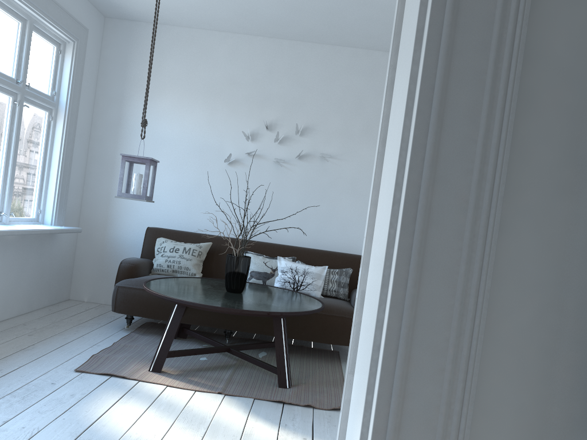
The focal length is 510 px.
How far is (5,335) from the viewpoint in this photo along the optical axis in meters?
3.59

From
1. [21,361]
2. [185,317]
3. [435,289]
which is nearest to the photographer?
[435,289]

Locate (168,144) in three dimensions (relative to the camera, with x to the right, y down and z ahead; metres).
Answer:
(-1.23, -0.83, 5.00)

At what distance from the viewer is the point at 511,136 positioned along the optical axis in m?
0.91

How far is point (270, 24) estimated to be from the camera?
4.63 meters

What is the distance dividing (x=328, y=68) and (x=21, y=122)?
2.75 metres

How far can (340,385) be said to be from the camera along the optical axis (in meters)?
3.45

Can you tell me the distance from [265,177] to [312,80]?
1047 millimetres

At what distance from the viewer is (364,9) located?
404 centimetres

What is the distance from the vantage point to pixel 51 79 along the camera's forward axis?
4.32 m

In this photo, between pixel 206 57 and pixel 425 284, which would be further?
pixel 206 57

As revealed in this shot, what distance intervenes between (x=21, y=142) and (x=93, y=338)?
1657 mm

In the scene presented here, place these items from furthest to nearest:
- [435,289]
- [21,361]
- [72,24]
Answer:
[72,24]
[21,361]
[435,289]

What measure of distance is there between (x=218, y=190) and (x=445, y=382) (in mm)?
4240

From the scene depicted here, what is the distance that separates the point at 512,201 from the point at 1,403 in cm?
255

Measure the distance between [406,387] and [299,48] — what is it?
451cm

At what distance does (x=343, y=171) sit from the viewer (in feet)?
16.2

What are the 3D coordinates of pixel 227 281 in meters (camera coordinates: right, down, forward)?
(-0.47, 0.37, 3.64)

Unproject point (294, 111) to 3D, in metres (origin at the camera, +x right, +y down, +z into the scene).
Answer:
(0.01, -1.15, 4.95)

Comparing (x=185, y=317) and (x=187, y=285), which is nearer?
(x=187, y=285)

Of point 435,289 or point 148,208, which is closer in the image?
point 435,289

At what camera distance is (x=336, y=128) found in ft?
16.2

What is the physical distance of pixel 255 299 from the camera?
3.52 m
